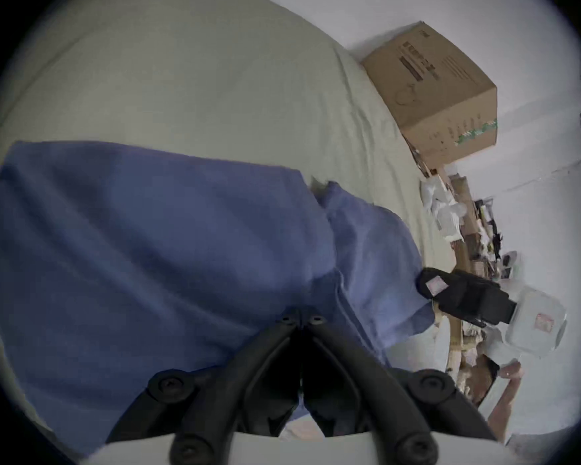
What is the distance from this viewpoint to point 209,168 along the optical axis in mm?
113

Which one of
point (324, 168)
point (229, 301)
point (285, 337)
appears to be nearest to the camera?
point (285, 337)

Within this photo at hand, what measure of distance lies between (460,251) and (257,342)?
1301 mm

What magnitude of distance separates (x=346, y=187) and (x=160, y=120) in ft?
0.63

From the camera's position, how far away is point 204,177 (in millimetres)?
109

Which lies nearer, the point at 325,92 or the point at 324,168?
the point at 324,168

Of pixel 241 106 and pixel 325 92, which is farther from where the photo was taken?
pixel 325 92

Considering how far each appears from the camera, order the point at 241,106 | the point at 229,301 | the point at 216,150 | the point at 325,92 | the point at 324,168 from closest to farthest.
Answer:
the point at 229,301
the point at 216,150
the point at 241,106
the point at 324,168
the point at 325,92

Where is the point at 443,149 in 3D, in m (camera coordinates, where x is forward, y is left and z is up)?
(0.682, -0.766, 0.422)

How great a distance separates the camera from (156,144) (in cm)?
9.6

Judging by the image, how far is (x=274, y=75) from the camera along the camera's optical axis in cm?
18.5

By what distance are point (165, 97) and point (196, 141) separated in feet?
0.17

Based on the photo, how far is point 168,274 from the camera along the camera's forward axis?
0.09m

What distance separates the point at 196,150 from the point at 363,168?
21.8cm

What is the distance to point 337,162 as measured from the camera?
0.681ft

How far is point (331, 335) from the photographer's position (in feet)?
0.24

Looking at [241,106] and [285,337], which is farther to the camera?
[241,106]

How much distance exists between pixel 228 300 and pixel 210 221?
0.05 metres

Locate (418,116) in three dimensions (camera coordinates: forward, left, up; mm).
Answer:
(541, -500, 462)

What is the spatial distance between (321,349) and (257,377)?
3.0 cm

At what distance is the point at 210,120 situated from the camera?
123 mm

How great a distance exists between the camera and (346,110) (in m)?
0.28

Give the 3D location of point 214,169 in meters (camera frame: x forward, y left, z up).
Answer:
(0.114, 0.050, 0.041)
